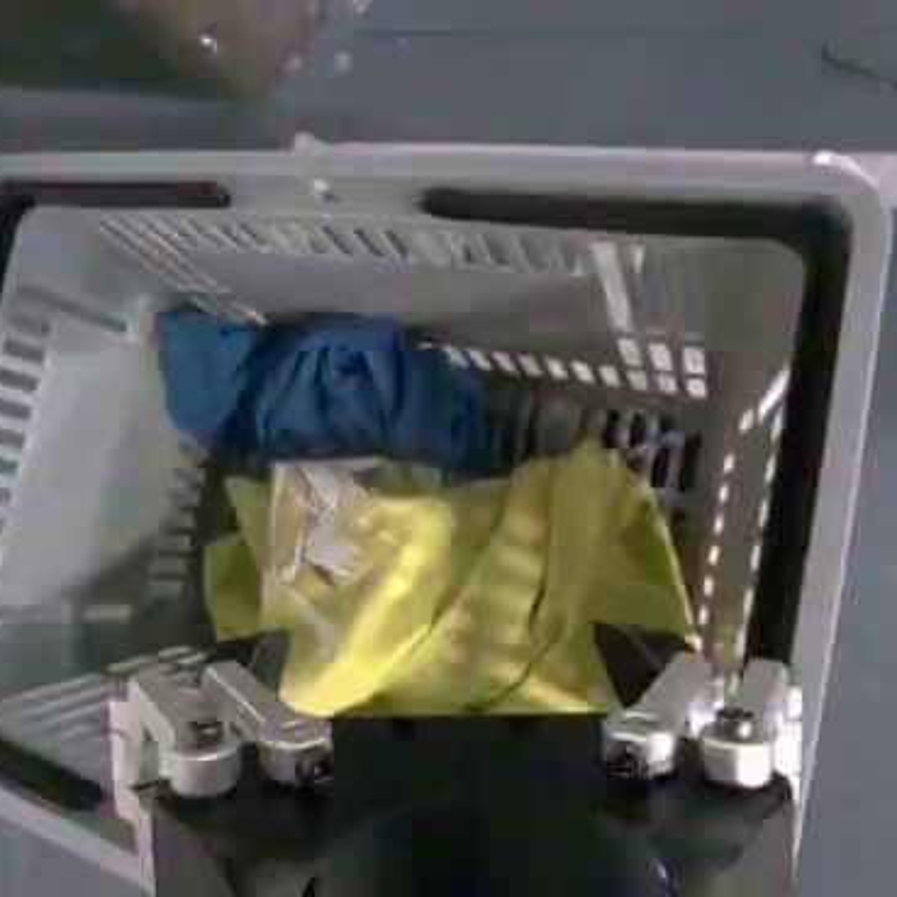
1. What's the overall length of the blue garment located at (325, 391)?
About 0.210 meters.
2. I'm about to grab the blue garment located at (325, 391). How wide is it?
0.087 meters, roughly.
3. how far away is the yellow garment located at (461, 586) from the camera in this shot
Looks like 0.444 meters.
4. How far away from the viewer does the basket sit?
Maybe 0.326 meters.
